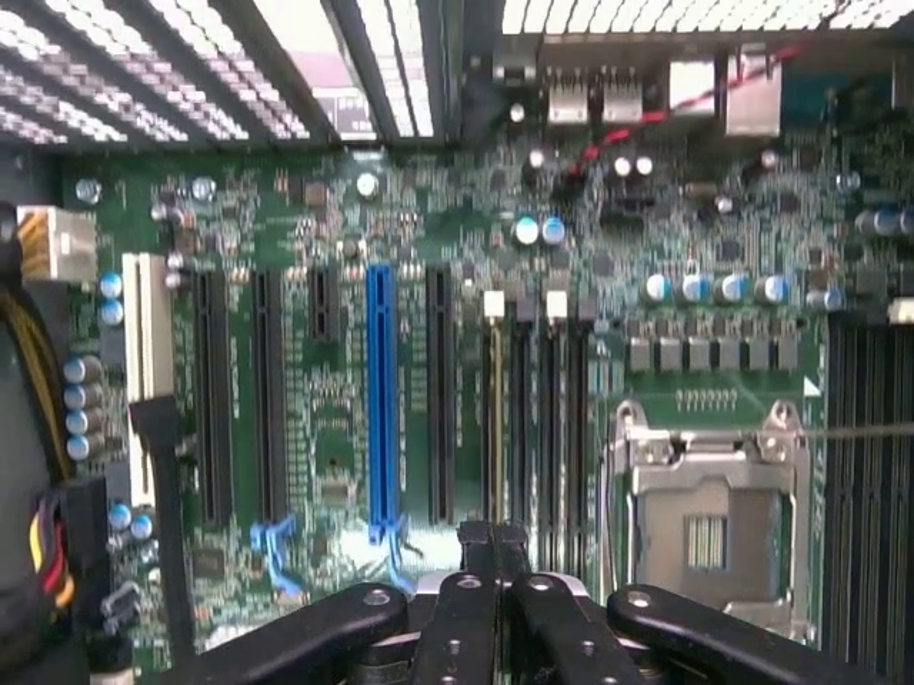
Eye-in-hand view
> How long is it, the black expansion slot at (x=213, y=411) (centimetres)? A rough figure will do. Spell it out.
nine centimetres
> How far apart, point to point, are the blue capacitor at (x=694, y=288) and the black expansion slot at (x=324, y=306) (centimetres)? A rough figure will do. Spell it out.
thirteen centimetres
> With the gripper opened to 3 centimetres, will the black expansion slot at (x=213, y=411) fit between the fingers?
yes
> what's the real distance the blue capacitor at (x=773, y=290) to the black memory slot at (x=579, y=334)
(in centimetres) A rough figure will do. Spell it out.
seven centimetres
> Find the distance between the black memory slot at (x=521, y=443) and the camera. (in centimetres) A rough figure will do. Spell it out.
twenty centimetres
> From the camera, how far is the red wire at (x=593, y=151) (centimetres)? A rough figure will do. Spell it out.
seventeen centimetres
